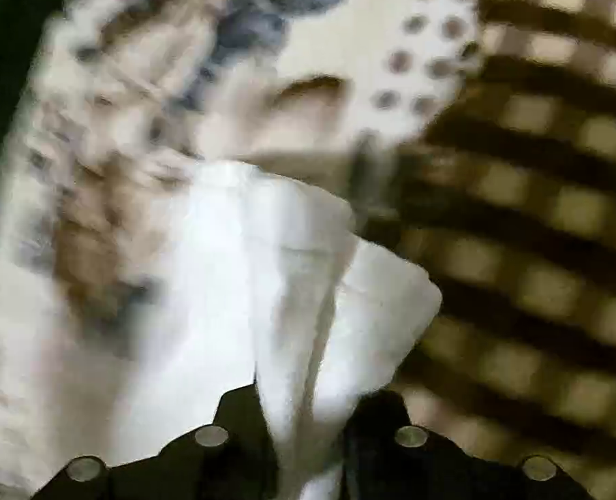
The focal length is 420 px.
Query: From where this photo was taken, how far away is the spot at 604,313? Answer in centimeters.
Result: Roughly 10.6 centimetres from the viewpoint.
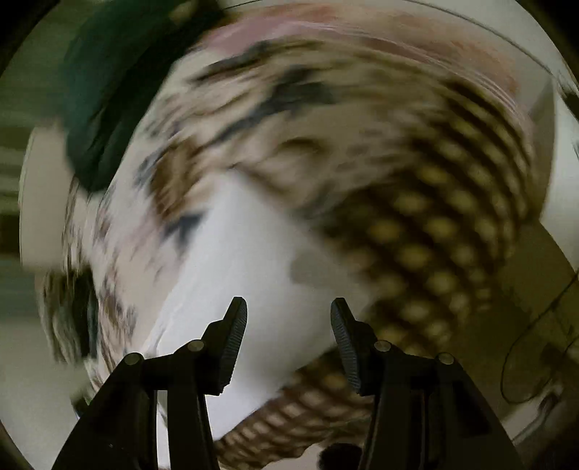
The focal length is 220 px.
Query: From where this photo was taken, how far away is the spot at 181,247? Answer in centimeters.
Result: Roughly 26.7 centimetres from the viewpoint.
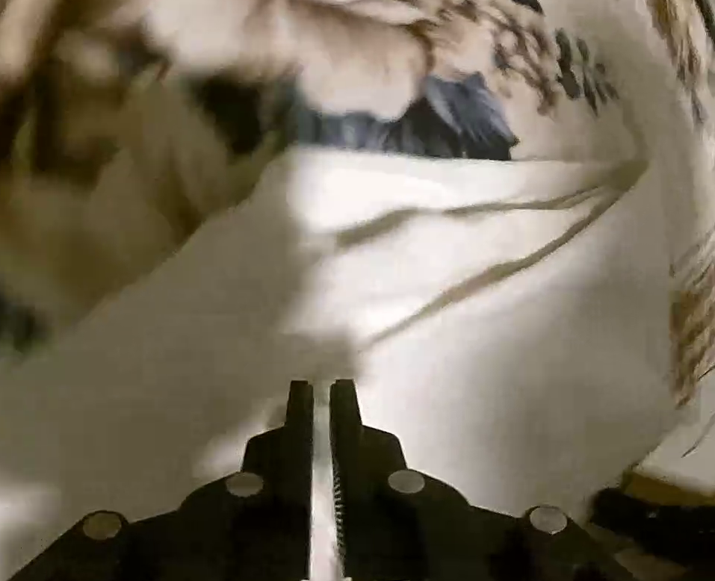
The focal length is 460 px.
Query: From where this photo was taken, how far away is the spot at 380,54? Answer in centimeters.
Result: Roughly 17.4 centimetres from the viewpoint.
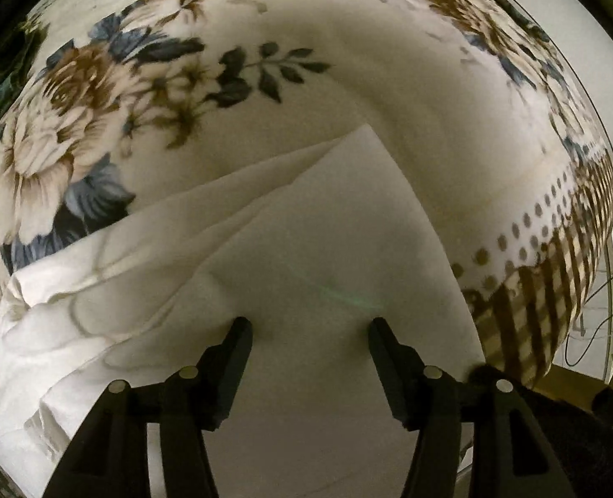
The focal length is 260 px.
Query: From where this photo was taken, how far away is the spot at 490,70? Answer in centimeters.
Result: Roughly 13.3 centimetres from the viewpoint.
